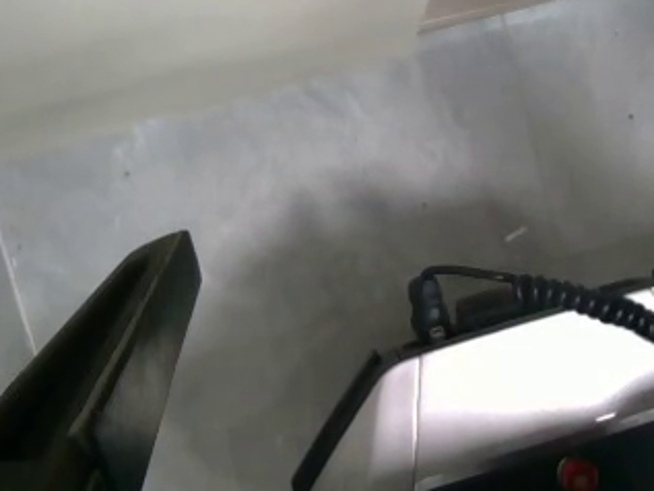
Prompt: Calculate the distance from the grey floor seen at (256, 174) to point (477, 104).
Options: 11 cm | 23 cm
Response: 23 cm

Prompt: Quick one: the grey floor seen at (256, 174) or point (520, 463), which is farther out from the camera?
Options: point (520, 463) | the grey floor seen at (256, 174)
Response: the grey floor seen at (256, 174)

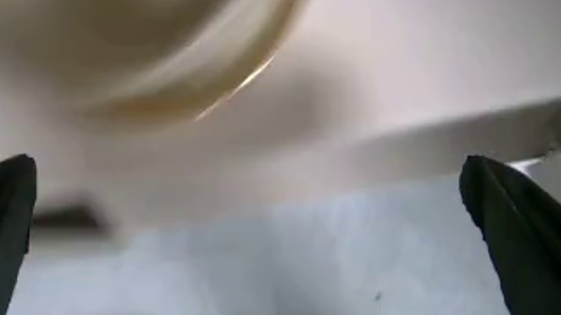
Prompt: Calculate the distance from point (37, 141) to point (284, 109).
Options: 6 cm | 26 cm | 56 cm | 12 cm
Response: 12 cm

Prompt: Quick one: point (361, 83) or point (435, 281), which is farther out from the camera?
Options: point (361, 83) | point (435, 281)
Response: point (435, 281)

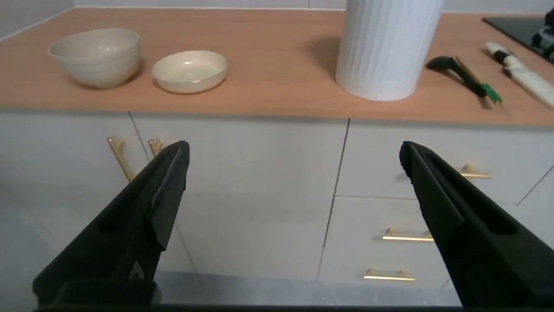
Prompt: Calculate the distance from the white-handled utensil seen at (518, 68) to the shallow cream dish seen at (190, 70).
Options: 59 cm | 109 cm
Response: 59 cm

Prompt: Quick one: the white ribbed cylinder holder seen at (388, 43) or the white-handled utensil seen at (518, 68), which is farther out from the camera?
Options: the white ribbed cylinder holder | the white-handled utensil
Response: the white-handled utensil

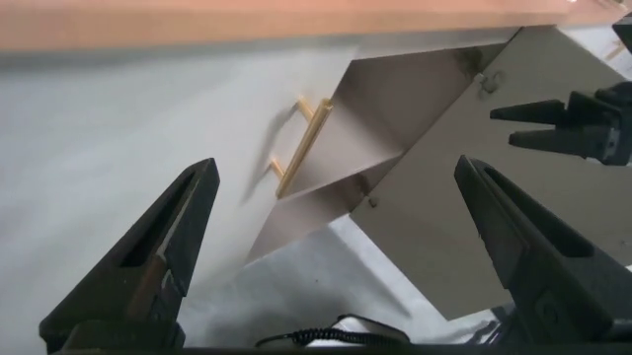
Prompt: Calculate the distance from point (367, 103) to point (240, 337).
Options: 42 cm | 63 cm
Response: 63 cm

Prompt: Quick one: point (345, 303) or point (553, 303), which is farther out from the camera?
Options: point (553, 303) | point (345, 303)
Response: point (345, 303)

